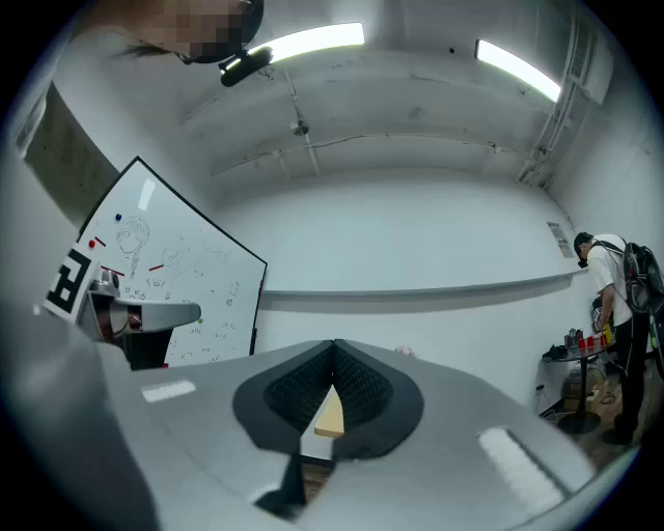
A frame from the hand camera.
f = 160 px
Depth estimate for the spot at (426, 203), please. Report lengths in m. Round it. Leave out the unit.
1.4
What distance is the spot at (323, 154) from the camera at, in m? Round it. Leave out the unit.
1.7
What's the additional depth of the spot at (211, 168) compared with the spot at (358, 240), in m? Round it. Leave out the unit.
0.5
How far is the spot at (441, 204) from where the picture was taken, in m? Round it. Leave out the unit.
1.3
